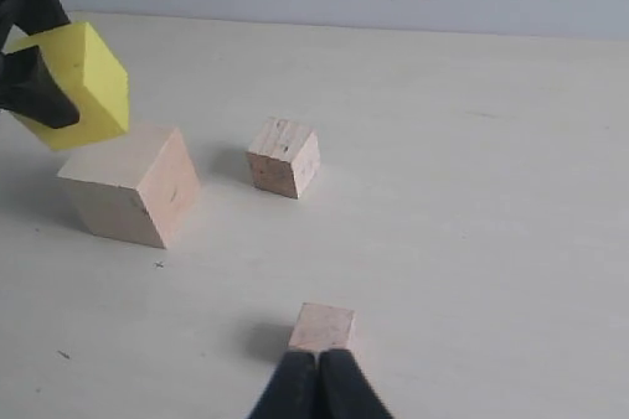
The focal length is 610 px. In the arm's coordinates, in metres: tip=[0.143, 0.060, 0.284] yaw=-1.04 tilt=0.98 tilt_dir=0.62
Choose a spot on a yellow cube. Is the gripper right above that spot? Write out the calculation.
Yellow cube: pixel (65, 48)
Spot straight below the gripper: below the image
Error right in the image ≈ -0.167 m
Error up in the image ≈ 0.269 m
Image right, in the arm's axes = (cos(yaw), sin(yaw)) = (cos(-1.04), sin(-1.04)) = (0.506, -0.862)
Image up, in the arm's axes = (-sin(yaw), cos(yaw)) = (0.862, 0.506)
Move = error right × image right + error up × image up = -0.167 × (0.506, -0.862) + 0.269 × (0.862, 0.506) = (0.147, 0.280) m
Target = tip + move = (0.143, 0.060) + (0.147, 0.280) = (0.290, 0.340) m
Distance to move = √(0.147² + 0.280²) = 0.316 m
Lined up (within 0.02 m)? 0.316 ≥ 0.02, so no
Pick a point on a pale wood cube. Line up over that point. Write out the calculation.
Pale wood cube: pixel (130, 185)
Spot straight below the gripper: below the image
Error right in the image ≈ -0.176 m
Error up in the image ≈ 0.273 m
Image right, in the arm's axes = (cos(yaw), sin(yaw)) = (cos(-1.04), sin(-1.04)) = (0.506, -0.862)
Image up, in the arm's axes = (-sin(yaw), cos(yaw)) = (0.862, 0.506)
Move = error right × image right + error up × image up = -0.176 × (0.506, -0.862) + 0.273 × (0.862, 0.506) = (0.146, 0.290) m
Target = tip + move = (0.143, 0.060) + (0.146, 0.290) = (0.289, 0.350) m
Distance to move = √(0.146² + 0.290²) = 0.325 m
Already lined up (within 0.02 m)? 0.325 ≥ 0.02, so no
